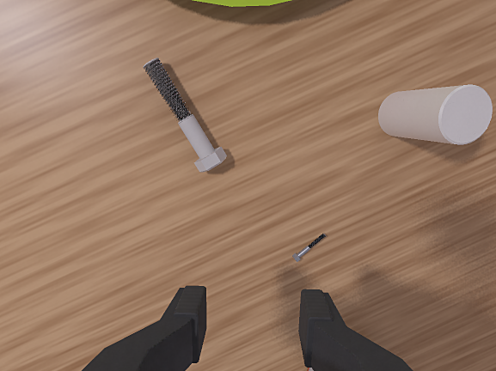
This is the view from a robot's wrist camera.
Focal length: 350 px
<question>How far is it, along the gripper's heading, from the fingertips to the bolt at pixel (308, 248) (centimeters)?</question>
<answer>Around 11.4 cm</answer>
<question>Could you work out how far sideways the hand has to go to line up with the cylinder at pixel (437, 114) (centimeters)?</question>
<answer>Right: 9.9 cm</answer>
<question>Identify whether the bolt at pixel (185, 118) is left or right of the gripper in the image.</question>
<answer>Left</answer>
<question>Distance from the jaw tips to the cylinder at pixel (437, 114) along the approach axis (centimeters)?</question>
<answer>Around 5.9 cm</answer>
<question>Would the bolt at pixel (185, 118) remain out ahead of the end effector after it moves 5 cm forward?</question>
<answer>Yep</answer>
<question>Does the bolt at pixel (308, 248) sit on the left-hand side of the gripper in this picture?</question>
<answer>Nope</answer>
